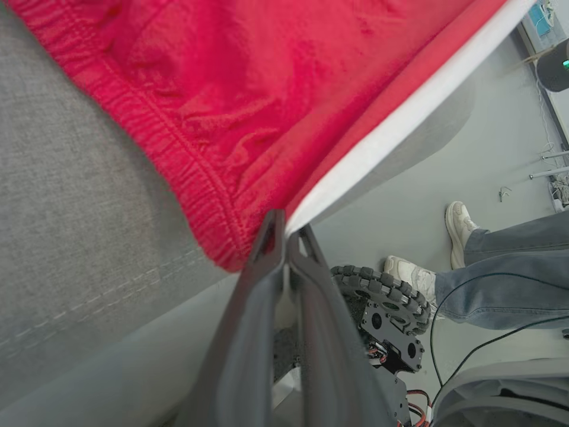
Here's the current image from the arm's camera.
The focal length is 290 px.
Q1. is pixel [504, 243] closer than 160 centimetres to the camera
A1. Yep.

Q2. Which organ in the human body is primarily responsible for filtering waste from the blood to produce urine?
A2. The kidney

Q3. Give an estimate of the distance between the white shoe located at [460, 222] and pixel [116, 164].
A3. Approximately 102.0 centimetres.

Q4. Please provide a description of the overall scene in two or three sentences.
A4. A dark two-fingered gripper pinches the edge of a red garment with a white stripe, which lies over a grey fabric surface. Below, a black wheel with rollers and some wiring are visible above a pale floor. A person wearing blue jeans and white shoes stands at the right.

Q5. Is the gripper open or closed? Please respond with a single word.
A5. Closed

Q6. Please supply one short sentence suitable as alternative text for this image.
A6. A robotic gripper holds the edge of a red garment with a white stripe.

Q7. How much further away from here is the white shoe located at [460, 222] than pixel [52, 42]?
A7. Approximately 81.8 centimetres.

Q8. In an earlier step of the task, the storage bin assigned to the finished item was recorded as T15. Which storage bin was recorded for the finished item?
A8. Bin T15

